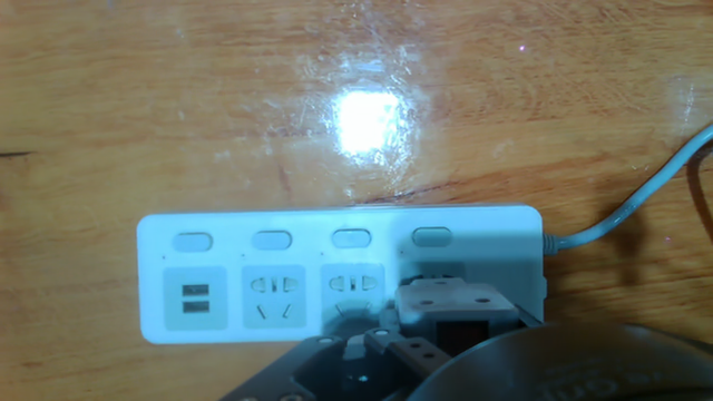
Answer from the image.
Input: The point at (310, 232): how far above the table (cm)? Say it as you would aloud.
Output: three centimetres
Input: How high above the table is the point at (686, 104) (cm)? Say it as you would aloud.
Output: zero centimetres
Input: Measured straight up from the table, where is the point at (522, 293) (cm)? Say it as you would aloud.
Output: three centimetres
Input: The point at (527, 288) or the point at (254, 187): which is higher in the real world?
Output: the point at (527, 288)
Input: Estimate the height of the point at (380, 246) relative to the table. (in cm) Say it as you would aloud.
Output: three centimetres
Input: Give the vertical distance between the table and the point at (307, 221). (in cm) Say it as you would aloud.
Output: three centimetres
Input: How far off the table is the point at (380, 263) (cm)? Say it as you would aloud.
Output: three centimetres
